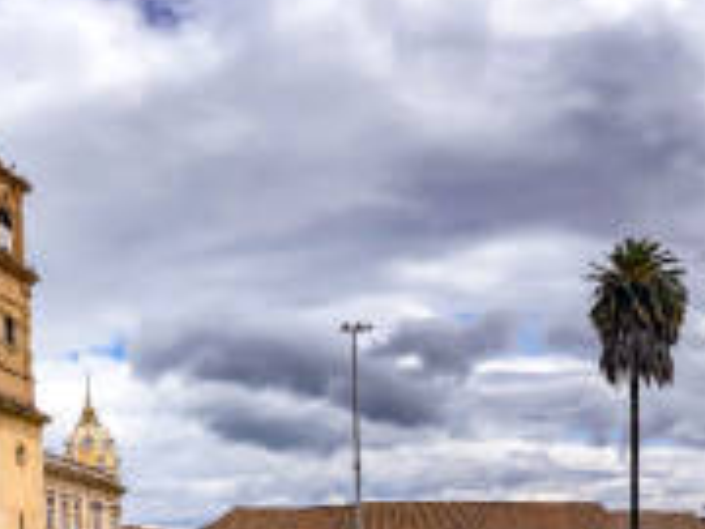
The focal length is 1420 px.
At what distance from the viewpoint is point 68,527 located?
62.5 metres

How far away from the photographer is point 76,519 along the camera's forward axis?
64.2m

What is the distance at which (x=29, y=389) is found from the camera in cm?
5077

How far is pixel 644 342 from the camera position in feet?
196

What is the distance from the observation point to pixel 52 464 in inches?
2404

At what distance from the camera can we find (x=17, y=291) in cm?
5011

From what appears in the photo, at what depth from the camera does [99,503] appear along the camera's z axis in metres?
70.8

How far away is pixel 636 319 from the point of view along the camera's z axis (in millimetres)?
60095
